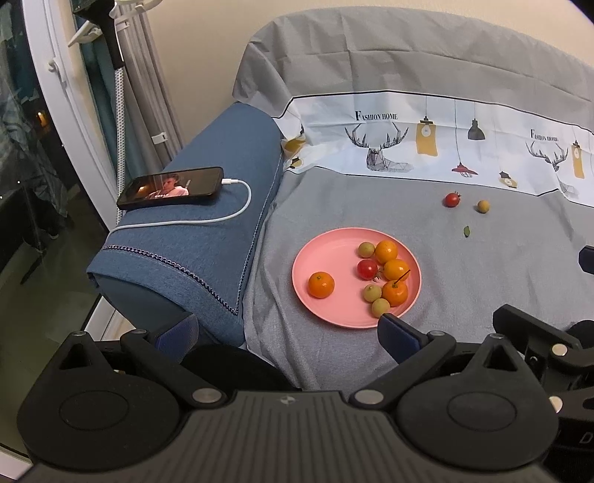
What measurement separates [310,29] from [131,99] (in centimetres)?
56.8

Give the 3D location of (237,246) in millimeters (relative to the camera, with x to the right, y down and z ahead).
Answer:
(-76, -4, 396)

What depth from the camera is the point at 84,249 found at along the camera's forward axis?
1058 mm

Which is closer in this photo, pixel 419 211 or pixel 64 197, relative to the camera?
pixel 419 211

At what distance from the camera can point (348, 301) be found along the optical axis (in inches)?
15.51

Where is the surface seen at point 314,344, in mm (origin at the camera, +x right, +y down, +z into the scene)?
(32, 125, 350)

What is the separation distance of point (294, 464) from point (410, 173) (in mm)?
702

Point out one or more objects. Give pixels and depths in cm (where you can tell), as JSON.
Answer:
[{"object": "small green leaf", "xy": [467, 231], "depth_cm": 46.5}, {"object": "cherry tomato", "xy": [366, 268], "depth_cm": 40.8}, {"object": "printed white cloth band", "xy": [427, 138]}, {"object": "blue armrest", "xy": [208, 230], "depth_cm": 34.1}, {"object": "pink plate", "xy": [327, 256], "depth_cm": 45.6}, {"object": "phone", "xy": [172, 187], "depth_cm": 36.5}]

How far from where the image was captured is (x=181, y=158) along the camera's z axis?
46.7 centimetres

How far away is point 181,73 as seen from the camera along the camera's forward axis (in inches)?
33.50

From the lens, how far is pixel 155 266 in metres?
0.280

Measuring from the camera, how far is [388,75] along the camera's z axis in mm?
616

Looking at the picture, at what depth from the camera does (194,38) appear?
2.442 feet

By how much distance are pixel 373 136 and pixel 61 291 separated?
53.98 inches

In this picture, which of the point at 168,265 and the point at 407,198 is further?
the point at 407,198

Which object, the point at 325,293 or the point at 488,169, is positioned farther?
the point at 488,169

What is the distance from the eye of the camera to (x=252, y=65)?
646 mm

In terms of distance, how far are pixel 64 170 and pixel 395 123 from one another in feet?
5.820
